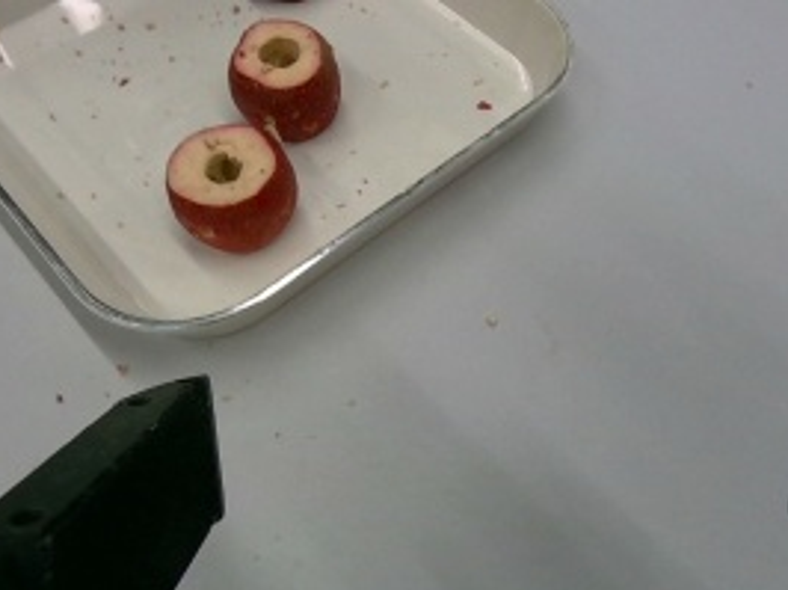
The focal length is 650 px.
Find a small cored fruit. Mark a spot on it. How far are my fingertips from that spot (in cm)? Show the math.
Where the fingertips would meet: pixel (497, 392), depth ~ 11.2 cm
Small cored fruit: pixel (232, 182), depth ~ 15.1 cm
Forward = object depth - fingertip depth = 15.1 - 11.2 = 3.9 cm
Right of the fingertips ~ -5.9 cm
Down from the fingertips ~ -4.7 cm
Straight-line distance = sqrt(forward**2 + right**2 + down**2) = sqrt(3.9**2 + (-5.9)**2 + (-4.7)**2) = 8.5 cm
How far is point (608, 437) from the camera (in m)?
0.15
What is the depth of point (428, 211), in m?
0.18
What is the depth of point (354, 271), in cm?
16.8
